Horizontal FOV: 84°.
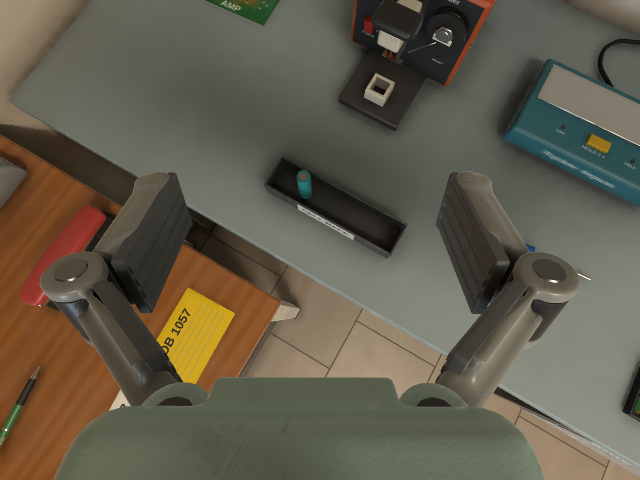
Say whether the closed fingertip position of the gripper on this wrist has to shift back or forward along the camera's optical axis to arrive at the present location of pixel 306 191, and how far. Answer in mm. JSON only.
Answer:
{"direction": "forward", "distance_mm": 353}

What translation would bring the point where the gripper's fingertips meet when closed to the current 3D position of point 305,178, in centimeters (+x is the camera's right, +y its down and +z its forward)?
(-1.6, -6.3, 32.2)

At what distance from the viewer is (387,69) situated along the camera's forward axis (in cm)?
54.5

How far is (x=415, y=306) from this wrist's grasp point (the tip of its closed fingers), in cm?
39.4

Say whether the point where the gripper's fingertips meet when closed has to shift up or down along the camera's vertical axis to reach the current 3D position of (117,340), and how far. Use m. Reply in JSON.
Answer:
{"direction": "down", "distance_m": 0.038}

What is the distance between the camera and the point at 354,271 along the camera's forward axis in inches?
19.73

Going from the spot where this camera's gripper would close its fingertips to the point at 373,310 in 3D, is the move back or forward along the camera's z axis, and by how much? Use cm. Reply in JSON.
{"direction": "forward", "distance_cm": 35.5}

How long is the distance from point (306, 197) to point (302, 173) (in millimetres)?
60

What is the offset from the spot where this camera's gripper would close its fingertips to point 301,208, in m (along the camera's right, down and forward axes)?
(-0.023, -0.028, 0.367)

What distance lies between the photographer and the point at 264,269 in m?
1.357

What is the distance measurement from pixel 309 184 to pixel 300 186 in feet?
0.040

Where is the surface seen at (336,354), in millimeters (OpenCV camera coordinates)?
(60, 413, 1293)

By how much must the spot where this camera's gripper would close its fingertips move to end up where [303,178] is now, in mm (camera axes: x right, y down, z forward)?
(-19, -63, 322)

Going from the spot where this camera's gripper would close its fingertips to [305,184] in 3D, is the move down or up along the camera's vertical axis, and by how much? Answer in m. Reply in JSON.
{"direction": "up", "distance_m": 0.056}

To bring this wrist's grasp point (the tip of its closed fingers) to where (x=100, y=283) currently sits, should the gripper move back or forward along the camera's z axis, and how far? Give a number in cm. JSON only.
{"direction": "back", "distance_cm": 4.5}

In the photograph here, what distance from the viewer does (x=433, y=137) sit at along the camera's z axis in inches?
21.31

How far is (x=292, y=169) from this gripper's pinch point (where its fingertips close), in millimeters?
402

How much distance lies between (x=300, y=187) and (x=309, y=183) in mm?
15

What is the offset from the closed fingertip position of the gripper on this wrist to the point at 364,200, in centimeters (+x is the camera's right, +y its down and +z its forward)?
(6.3, -3.8, 35.5)

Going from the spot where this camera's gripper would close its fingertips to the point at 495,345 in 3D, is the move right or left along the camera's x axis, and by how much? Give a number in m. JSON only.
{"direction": "right", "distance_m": 0.040}
